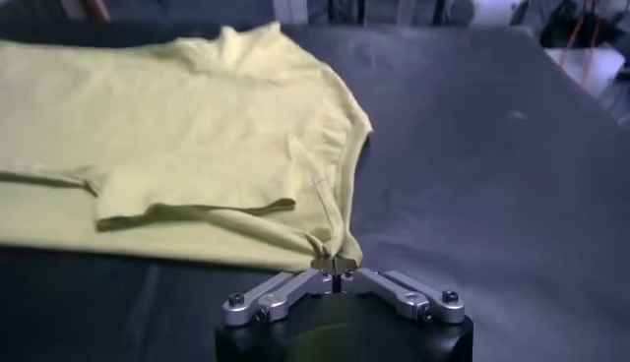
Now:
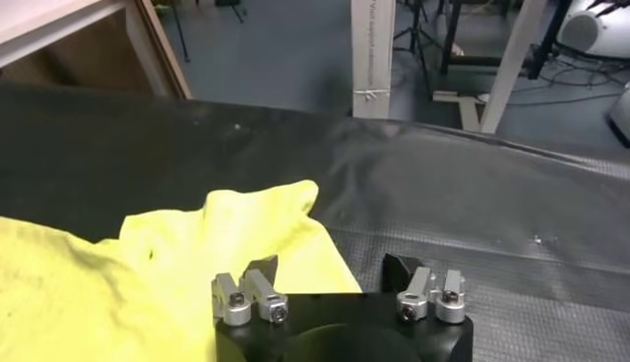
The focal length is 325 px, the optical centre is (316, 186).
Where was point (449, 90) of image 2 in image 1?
hidden
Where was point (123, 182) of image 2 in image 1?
[132, 36]
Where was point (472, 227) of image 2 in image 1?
[349, 45]
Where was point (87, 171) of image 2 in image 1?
[101, 32]
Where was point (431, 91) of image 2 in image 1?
hidden
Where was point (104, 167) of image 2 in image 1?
[114, 30]
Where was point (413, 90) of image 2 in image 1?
hidden
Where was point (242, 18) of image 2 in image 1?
out of view
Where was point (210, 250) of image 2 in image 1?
[205, 54]
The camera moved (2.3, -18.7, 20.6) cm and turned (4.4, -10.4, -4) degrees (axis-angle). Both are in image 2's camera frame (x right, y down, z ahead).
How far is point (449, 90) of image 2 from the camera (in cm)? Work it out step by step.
Same point in image 1: hidden, so can't triangulate
Estimated depth: about 181.4 cm
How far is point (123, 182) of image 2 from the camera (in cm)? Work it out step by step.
Same point in image 1: (132, 36)
Lens distortion: small
Corrected for the turn = (132, 36) rotated by (-4.4, 10.4, 4) degrees = (216, 66)
Parallax in y = 66 - 182 = -116 px
Pixels from centre = 66 - 186 = -120 px
Depth = (focal length * move down - pixels from centre * move ahead) / parallax = (325 * (-18.7) - (-120) * 20.6) / (-116) = (-6077.5 - (-2472)) / (-116) = -3605.5 / (-116) = 31.1 cm
